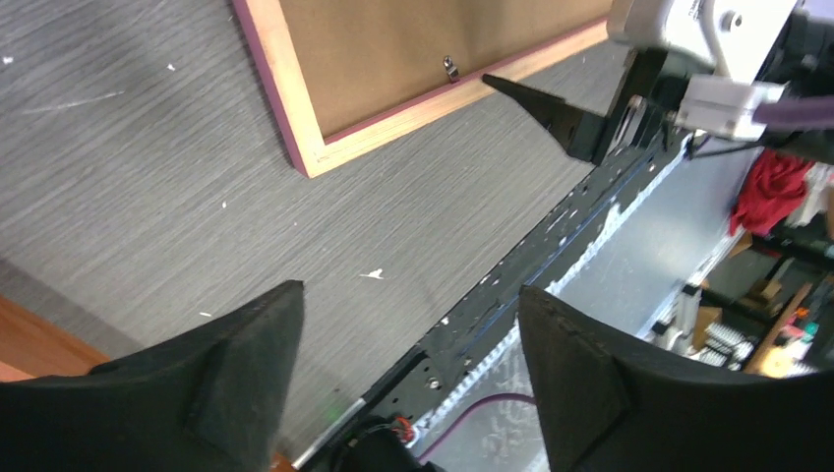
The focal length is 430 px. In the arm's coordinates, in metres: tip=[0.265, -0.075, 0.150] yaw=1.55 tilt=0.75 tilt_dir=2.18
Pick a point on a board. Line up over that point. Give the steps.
Board: pixel (348, 54)
Where the gripper would land: (270, 186)
Gap right in the picture ≈ 0.051 m
Gap up in the picture ≈ 0.069 m
Picture right, in the arm's axes = (cos(yaw), sin(yaw)) = (cos(1.55), sin(1.55)) = (0.021, 1.000)
Picture up, in the arm's axes = (-sin(yaw), cos(yaw)) = (-1.000, 0.021)
Move = gap right × picture right + gap up × picture up = 0.051 × (0.021, 1.000) + 0.069 × (-1.000, 0.021) = (-0.068, 0.052) m
Goal = tip + move = (0.265, -0.075) + (-0.068, 0.052) = (0.197, -0.023) m
Length of the move = √((-0.068)² + 0.052²) = 0.086 m
Lined up before the move (within 0.02 m)? 0.086 ≥ 0.02, so no
